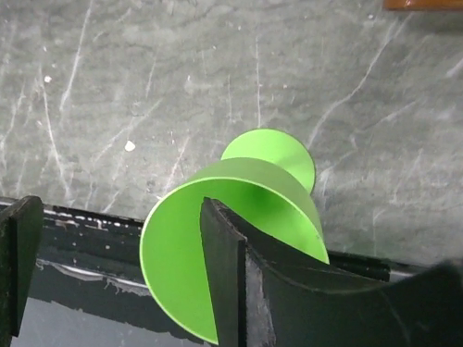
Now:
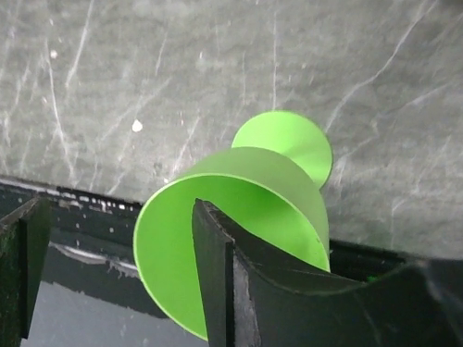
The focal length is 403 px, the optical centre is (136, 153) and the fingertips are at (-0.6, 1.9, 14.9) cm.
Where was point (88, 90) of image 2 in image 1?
[82, 112]
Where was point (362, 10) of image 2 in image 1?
[336, 35]
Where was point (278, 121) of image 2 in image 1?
[264, 137]
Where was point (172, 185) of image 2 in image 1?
[174, 192]
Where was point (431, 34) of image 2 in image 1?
[400, 56]
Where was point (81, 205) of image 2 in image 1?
[77, 224]
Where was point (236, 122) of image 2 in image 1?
[224, 140]
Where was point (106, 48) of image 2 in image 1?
[99, 73]
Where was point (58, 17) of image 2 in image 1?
[51, 44]
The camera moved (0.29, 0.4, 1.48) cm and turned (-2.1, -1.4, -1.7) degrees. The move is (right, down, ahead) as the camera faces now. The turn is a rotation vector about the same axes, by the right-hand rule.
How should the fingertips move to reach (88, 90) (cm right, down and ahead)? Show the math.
Same point in image 1: (82, 112)
Lens distortion: small
Corrected for the turn = (82, 112) rotated by (2.1, 1.4, 1.7) degrees = (93, 96)
Shift in y = 96 - 90 = 6 px, too small to triangulate
Depth ≈ 37.2 cm
Right of the camera = (x - centre x) * depth / focal length = (88 - 136) * 37.2 / 403 = -4.4 cm
Down from the camera = (y - centre y) * depth / focal length = (90 - 153) * 37.2 / 403 = -5.8 cm
From the fingertips = (right, down, depth) - fingertips = (-4.4, -5.8, 37.2) - (-0.6, 1.9, 14.9) = (-3.8, -7.7, 22.3) cm
Is that point where the fingertips would close? no
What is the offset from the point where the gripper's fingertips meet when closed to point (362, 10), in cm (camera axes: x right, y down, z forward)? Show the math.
Same point in image 1: (336, 35)
Lens distortion: small, but the parallax is too slight for a reliable depth
Depth ≈ 26.1 cm
Right of the camera ≈ 14.8 cm
Down from the camera ≈ -9.4 cm
From the fingertips = (right, down, depth) - fingertips = (14.8, -9.4, 26.1) - (-0.6, 1.9, 14.9) = (15.4, -11.3, 11.2) cm
Is that point where the fingertips would close? no
